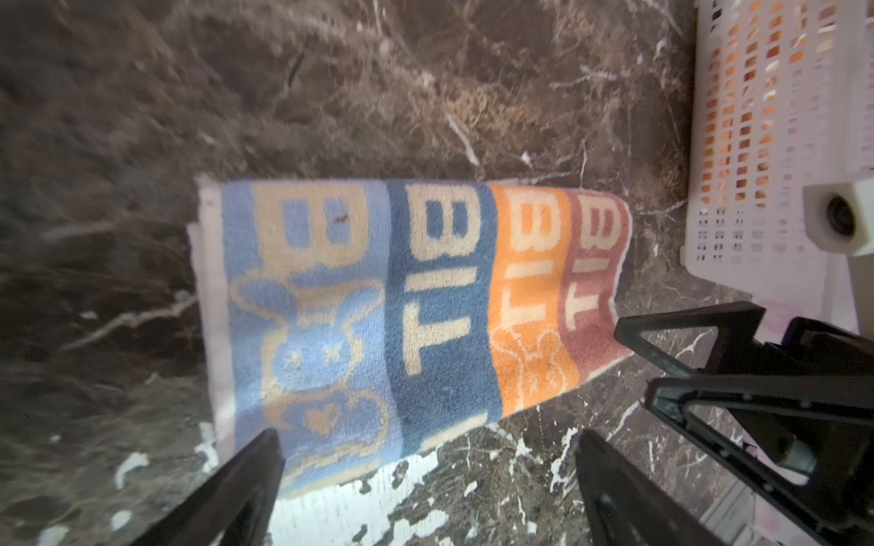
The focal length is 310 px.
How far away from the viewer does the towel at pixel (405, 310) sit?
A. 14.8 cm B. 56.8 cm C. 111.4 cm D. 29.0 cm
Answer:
A.
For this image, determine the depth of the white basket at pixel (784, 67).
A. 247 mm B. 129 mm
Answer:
A.
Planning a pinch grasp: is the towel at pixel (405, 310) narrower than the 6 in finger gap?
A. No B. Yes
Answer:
B.
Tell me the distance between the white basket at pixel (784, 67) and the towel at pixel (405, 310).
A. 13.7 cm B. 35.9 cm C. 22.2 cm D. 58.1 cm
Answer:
B.
